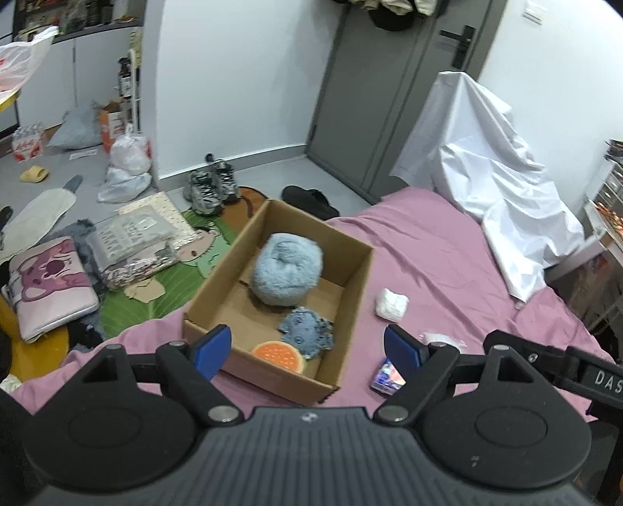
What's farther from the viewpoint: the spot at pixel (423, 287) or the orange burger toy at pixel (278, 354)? the spot at pixel (423, 287)
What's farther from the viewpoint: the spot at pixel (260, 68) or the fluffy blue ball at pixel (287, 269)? the spot at pixel (260, 68)
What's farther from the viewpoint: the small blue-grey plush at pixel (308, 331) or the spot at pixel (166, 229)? the spot at pixel (166, 229)
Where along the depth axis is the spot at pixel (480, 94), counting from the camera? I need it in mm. 619 millimetres
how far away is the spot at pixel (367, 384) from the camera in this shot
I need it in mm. 326 millimetres
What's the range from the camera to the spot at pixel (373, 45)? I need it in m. 1.055 metres
